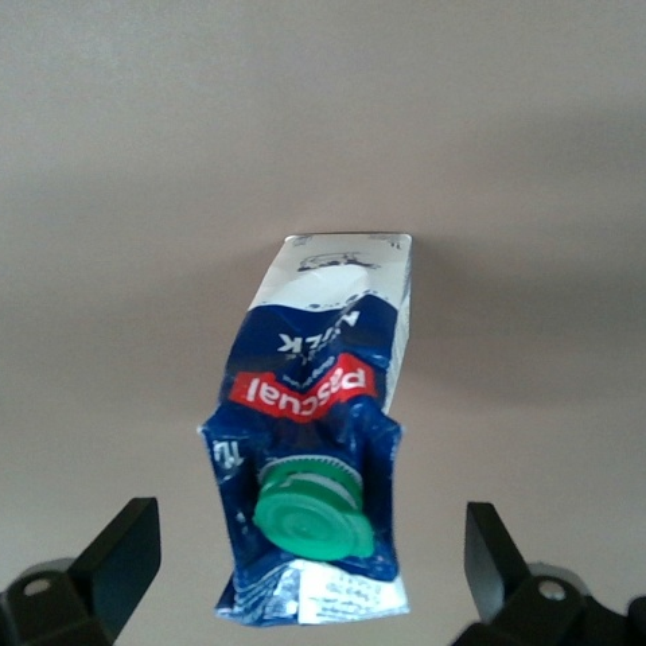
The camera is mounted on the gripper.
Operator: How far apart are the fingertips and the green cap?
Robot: It's 0.024 m.
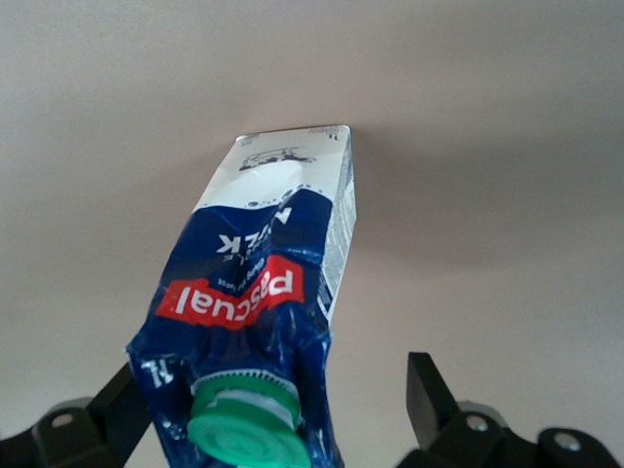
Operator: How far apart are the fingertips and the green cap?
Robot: It's 0.060 m.
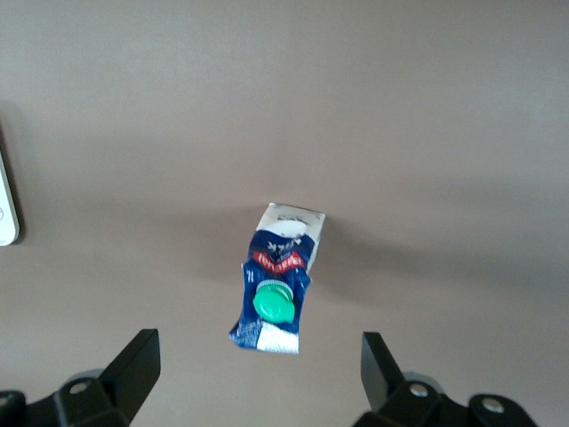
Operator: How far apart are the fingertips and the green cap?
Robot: It's 0.113 m.
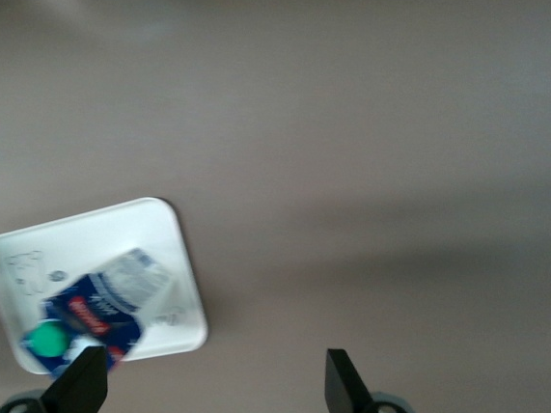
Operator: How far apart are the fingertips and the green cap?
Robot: It's 0.229 m.
